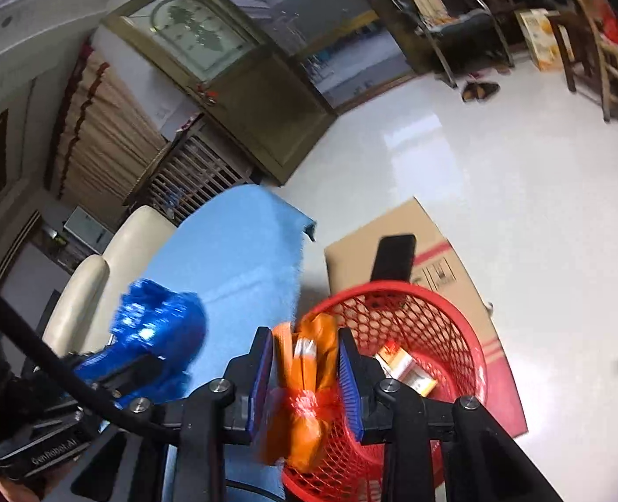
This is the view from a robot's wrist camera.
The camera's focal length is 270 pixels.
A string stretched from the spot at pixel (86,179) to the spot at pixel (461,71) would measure 477 centimeters.
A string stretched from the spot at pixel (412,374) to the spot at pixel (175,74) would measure 206 centimeters.
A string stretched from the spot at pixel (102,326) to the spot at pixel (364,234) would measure 98 centimeters.
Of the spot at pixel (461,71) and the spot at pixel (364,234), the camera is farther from the spot at pixel (461,71).
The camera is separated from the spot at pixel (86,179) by 297 centimeters.
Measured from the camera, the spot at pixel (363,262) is 48 centimeters away.
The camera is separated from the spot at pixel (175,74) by 141 centimeters.
